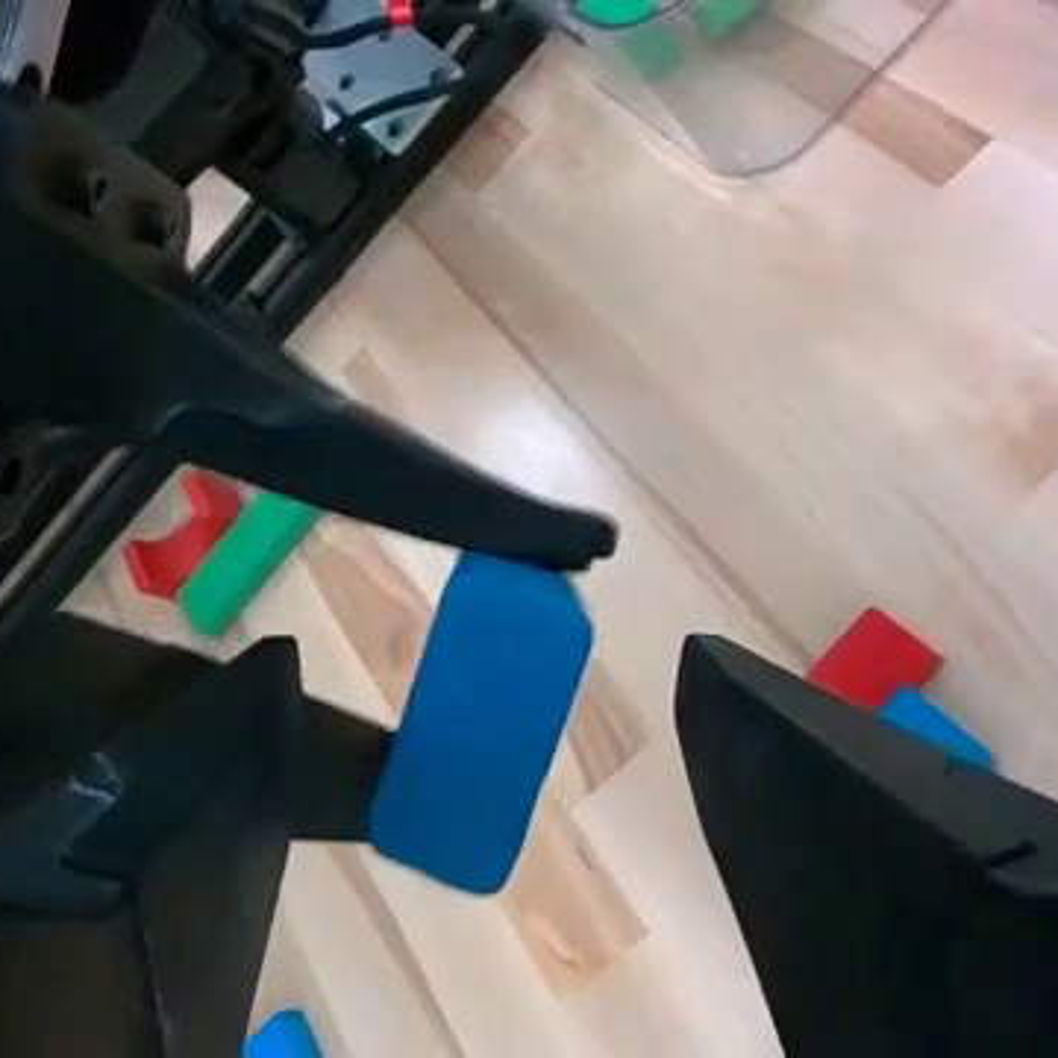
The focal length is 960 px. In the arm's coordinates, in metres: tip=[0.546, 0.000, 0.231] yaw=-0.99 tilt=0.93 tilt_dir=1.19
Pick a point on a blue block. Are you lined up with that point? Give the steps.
Blue block: pixel (506, 642)
Spot straight below the gripper: (514, 683)
Gap right in the image: about 0.008 m
Gap up in the image: about 0.001 m
Image right, in the arm's axes = (cos(yaw), sin(yaw)) = (cos(-0.99), sin(-0.99)) = (0.549, -0.836)
Image up, in the arm's axes = (-sin(yaw), cos(yaw)) = (0.836, 0.549)
Move = gap right * image right + gap up * image up = 0.008 * (0.549, -0.836) + 0.001 * (0.836, 0.549) = (0.005, -0.006) m
New position = tip + move = (0.546, 0.000) + (0.005, -0.006) = (0.551, -0.006) m
Length of the move = sqrt(0.005^2 + (-0.006)^2) = 0.008 m
Lined up (within 0.02 m)? 0.008 < 0.02, so yes
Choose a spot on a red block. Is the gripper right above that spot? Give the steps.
Red block: pixel (880, 662)
Spot straight below the gripper: (514, 683)
Gap right in the image: about -0.006 m (measured parallel to the ground, though from here the point appears right of the landing spot)
Gap up in the image: about 0.041 m
Image right, in the arm's axes = (cos(yaw), sin(yaw)) = (cos(-0.99), sin(-0.99)) = (0.549, -0.836)
Image up, in the arm's axes = (-sin(yaw), cos(yaw)) = (0.836, 0.549)
Move = gap right * image right + gap up * image up = -0.006 * (0.549, -0.836) + 0.041 * (0.836, 0.549) = (0.031, 0.028) m
New position = tip + move = (0.546, 0.000) + (0.031, 0.028) = (0.577, 0.028) m
Length of the move = sqrt(0.031^2 + 0.028^2) = 0.042 m
Lined up (within 0.02 m)? 0.042 >= 0.02, so no
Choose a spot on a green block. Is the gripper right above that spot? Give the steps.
Green block: pixel (265, 533)
Spot straight below the gripper: (514, 683)
Gap right in the image: about -0.261 m
Gap up in the image: about 0.133 m
Image right, in the arm's axes = (cos(yaw), sin(yaw)) = (cos(-0.99), sin(-0.99)) = (0.549, -0.836)
Image up, in the arm's axes = (-sin(yaw), cos(yaw)) = (0.836, 0.549)
Move = gap right * image right + gap up * image up = -0.261 * (0.549, -0.836) + 0.133 * (0.836, 0.549) = (-0.032, 0.291) m
New position = tip + move = (0.546, 0.000) + (-0.032, 0.291) = (0.514, 0.291) m
Length of the move = sqrt((-0.032)^2 + 0.291^2) = 0.293 m
Lined up (within 0.02 m)? 0.293 >= 0.02, so no
